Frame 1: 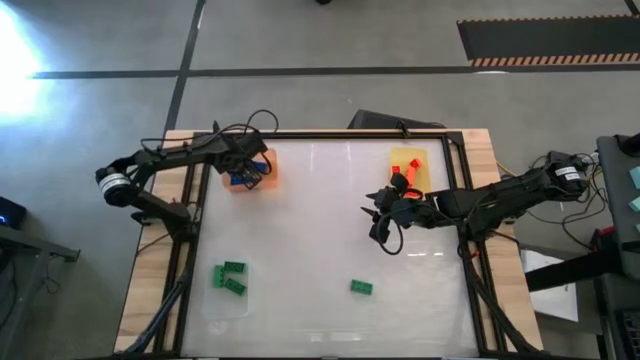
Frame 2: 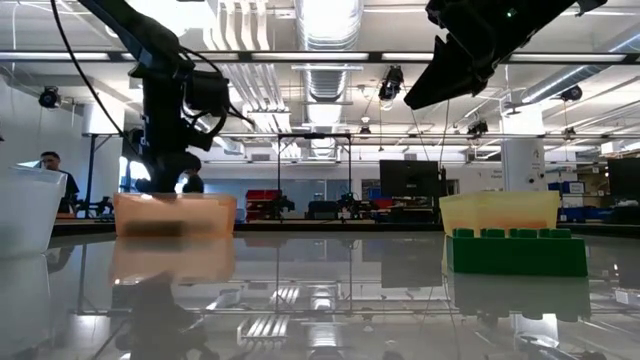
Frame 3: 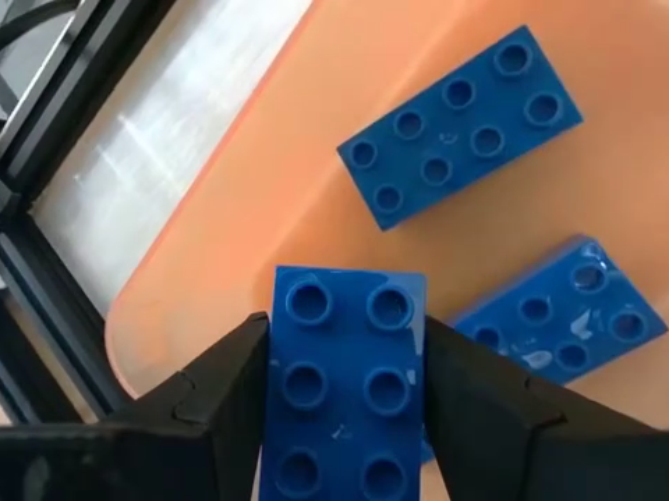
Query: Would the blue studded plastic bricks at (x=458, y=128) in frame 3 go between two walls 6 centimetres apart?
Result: Yes.
